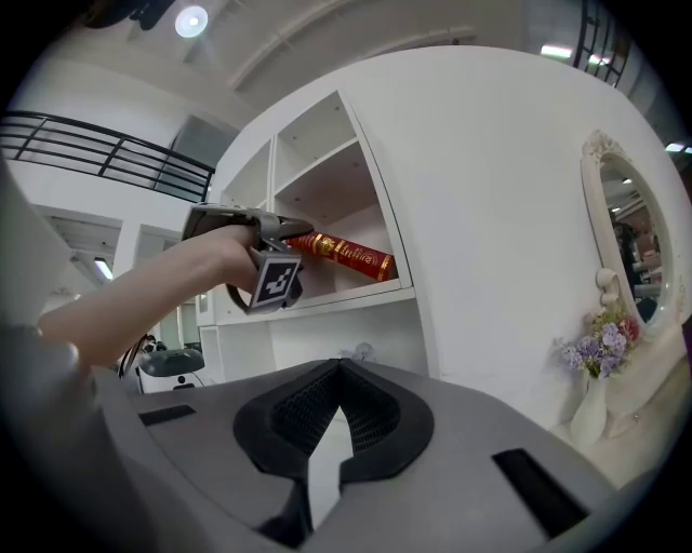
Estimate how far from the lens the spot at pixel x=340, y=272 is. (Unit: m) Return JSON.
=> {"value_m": 0.548}
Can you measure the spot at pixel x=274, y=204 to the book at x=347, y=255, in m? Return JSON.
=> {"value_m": 0.262}
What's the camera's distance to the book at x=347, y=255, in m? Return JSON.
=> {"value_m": 0.295}
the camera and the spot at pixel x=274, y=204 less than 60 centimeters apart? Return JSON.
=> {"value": true}
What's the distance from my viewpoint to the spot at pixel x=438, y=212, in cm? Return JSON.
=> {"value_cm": 41.3}
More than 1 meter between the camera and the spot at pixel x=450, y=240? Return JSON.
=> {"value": false}
